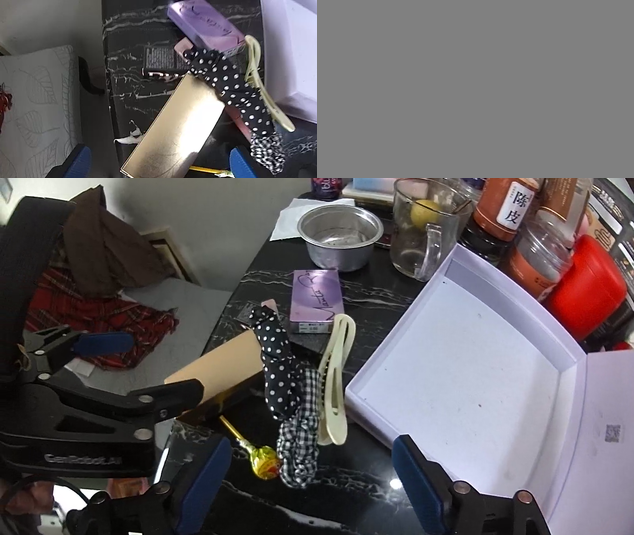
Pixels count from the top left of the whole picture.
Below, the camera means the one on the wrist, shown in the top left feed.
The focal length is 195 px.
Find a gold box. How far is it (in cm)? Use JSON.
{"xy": [178, 135], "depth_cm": 15.0}
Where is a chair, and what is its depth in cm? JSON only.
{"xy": [32, 100], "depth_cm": 46.1}
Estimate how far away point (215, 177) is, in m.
0.176
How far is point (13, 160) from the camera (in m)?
0.403
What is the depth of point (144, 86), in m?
0.199
